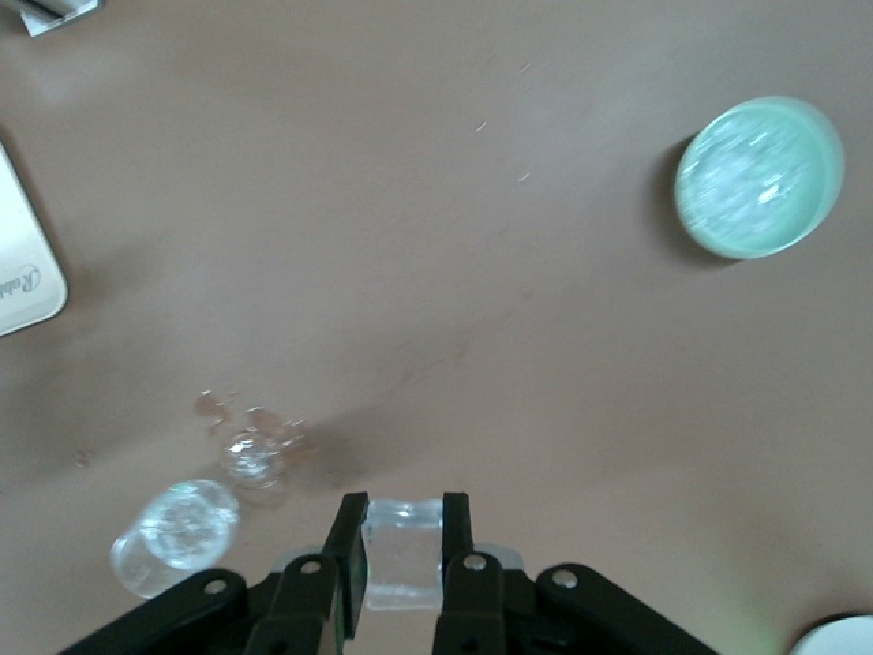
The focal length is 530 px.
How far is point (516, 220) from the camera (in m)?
0.540
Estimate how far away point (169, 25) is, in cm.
53.0
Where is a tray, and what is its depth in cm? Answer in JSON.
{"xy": [21, 259], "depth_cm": 58.1}
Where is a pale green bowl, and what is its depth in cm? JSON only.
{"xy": [690, 205], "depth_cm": 49.8}
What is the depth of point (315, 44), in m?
0.524
